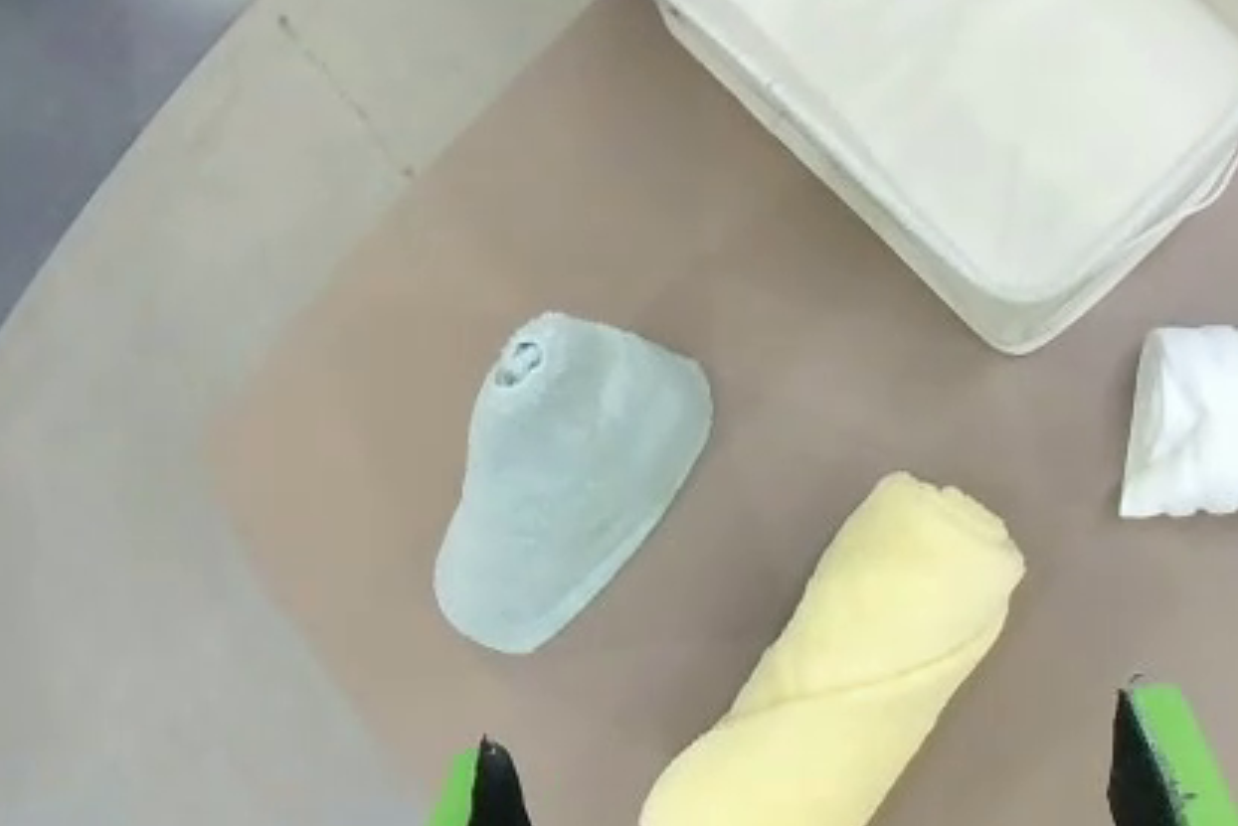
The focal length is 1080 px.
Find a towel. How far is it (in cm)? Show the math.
Position in the image: (747, 824)
Opposite edges: (761, 663), (901, 764)
Size in the image = sqrt((901 - 761)**2 + (764 - 663)**2) = 173 px
True size ~ 8.0 cm
Depth = focal length * true size / size in the image = 1080 * 8.0 / 173 = 49.9 cm
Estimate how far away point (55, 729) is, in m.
1.777
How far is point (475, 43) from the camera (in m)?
1.577
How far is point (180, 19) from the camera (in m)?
1.761
